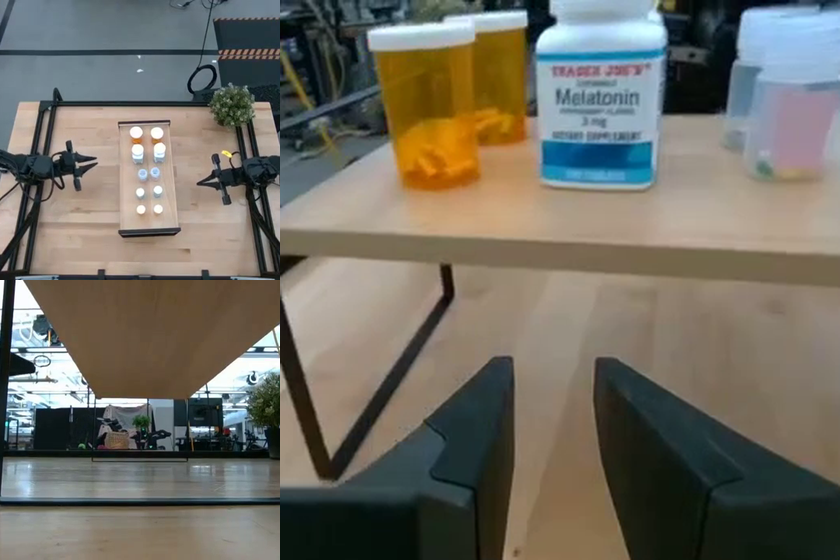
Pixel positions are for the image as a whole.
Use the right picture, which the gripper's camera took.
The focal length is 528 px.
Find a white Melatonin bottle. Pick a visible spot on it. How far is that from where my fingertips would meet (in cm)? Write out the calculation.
Where the fingertips would meet: at (554, 389), depth ≈ 11.0 cm
White Melatonin bottle: at (598, 98), depth ≈ 20.4 cm
Forward = object depth − fingertip depth = 20.4 − 11.0 = 9.4 cm
Right of the fingertips ≈ 2.6 cm
Down from the fingertips ≈ -9.7 cm
Total distance = √(forward² + right² + down²) = √(9.4² + 2.6² + (-9.7)²) = 13.8 cm
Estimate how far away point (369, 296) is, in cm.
44.8
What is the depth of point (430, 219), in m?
0.21
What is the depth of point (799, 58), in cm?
19.5
